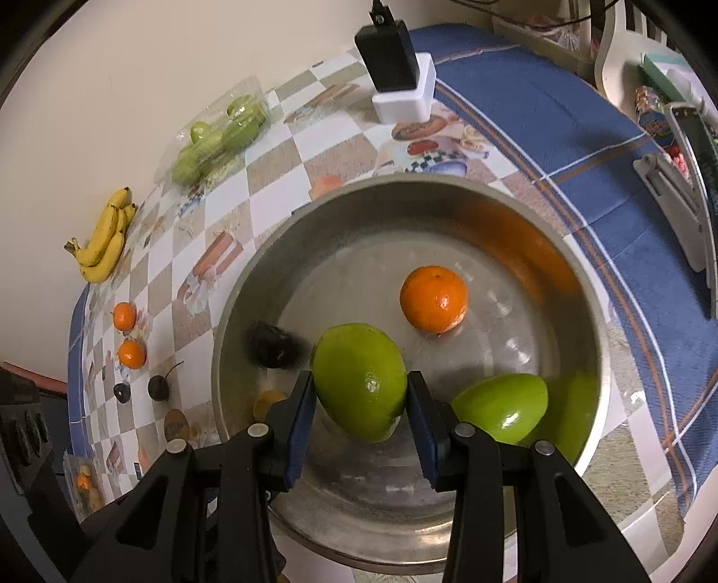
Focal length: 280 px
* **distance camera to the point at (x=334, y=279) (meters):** 0.19
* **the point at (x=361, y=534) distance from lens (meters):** 0.13
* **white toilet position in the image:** No white toilet visible.
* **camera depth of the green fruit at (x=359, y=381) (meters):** 0.10
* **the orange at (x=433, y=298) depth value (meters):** 0.13
